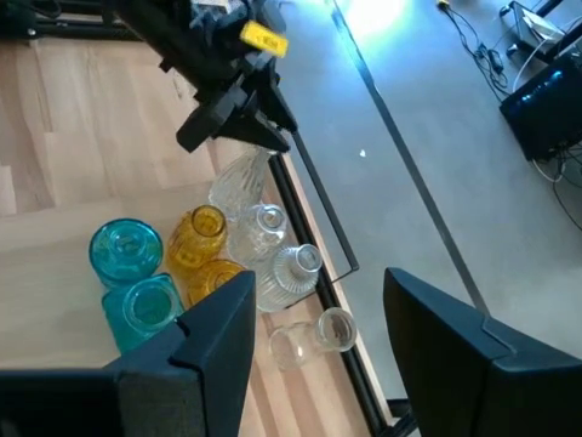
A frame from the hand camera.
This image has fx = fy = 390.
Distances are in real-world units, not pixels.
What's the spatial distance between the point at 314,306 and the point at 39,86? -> About 0.51 m.
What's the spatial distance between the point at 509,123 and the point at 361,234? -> About 1.63 m.
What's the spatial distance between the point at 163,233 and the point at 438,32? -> About 2.92 m.
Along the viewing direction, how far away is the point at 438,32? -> About 2.79 m.
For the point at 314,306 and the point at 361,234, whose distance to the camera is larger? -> The point at 361,234.
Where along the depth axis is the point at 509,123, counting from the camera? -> About 2.66 m.
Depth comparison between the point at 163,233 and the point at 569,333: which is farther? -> The point at 569,333.
